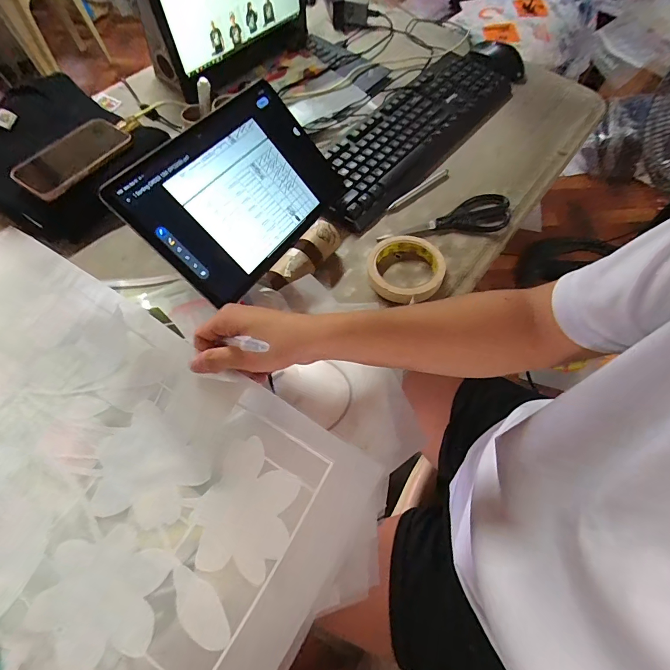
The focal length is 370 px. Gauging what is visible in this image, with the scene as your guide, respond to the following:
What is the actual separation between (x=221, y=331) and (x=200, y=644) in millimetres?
254

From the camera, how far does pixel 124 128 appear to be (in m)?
0.55

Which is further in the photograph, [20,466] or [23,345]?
[23,345]

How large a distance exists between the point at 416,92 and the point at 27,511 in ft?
2.54

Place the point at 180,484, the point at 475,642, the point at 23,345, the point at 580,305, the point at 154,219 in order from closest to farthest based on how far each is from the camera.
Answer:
the point at 580,305, the point at 180,484, the point at 154,219, the point at 23,345, the point at 475,642

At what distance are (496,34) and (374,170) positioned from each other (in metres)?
0.68

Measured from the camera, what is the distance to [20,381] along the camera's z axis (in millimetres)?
410

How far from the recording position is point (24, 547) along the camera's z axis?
13.12 inches

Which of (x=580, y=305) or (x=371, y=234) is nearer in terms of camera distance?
(x=580, y=305)

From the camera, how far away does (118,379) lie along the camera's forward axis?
0.39 meters

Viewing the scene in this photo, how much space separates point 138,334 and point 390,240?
1.068ft

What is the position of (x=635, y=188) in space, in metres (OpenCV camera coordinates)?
(1.352, -0.655, 1.653)

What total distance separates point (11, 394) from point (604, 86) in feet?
7.81

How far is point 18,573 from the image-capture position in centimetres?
32.7

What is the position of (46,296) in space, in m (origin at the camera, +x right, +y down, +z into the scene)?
(-0.343, -0.046, 0.450)

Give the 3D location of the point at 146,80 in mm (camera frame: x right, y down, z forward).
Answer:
(-361, -488, 723)

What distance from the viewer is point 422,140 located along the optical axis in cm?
58.9

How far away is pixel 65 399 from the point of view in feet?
1.29

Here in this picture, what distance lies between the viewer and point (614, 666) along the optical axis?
19.9cm

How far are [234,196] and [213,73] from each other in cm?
41.6

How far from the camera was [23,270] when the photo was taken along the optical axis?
0.47m

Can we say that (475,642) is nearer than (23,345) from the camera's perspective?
No

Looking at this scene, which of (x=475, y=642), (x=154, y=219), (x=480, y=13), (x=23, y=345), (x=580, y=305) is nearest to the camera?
(x=580, y=305)
